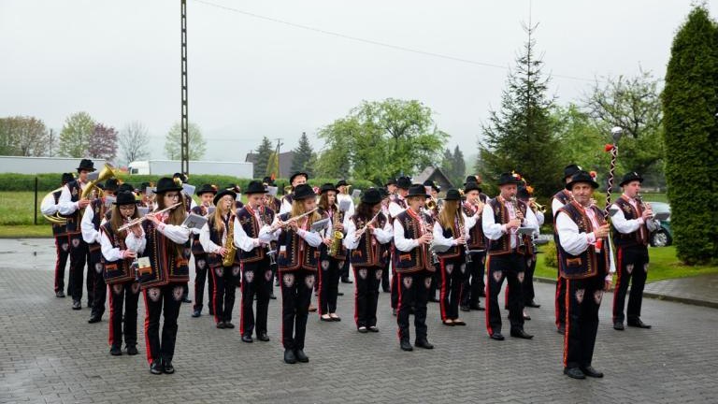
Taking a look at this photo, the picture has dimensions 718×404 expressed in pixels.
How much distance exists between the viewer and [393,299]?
1158 centimetres

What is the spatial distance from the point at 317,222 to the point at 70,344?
12.7 feet

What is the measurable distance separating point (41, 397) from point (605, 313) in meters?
9.25

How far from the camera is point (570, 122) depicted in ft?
211

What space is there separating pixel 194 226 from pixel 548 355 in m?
4.83

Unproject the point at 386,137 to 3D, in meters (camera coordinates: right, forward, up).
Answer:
(3.08, 74.50, 7.15)

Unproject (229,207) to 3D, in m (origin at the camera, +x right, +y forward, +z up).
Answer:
(-2.07, 10.68, -0.08)

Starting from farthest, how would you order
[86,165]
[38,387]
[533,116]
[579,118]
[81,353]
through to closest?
[579,118] > [533,116] > [86,165] > [81,353] > [38,387]

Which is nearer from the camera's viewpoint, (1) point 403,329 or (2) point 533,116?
(1) point 403,329

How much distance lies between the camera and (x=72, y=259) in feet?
39.2

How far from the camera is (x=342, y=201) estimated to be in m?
12.7

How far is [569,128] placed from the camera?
205 ft

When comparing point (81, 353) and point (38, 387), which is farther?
point (81, 353)

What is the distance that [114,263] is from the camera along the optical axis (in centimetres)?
836

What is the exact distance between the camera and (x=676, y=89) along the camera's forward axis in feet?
54.9

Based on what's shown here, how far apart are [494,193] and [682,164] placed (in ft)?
29.8

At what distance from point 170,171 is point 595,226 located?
53030 millimetres

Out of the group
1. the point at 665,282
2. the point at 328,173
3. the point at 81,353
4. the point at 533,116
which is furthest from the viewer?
the point at 328,173

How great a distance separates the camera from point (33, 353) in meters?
8.32

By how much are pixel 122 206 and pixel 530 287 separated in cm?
778

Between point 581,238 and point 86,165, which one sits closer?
point 581,238

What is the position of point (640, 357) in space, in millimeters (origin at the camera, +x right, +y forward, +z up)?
(3624, 8578, -2001)

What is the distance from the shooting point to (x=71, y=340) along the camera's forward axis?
29.8 feet
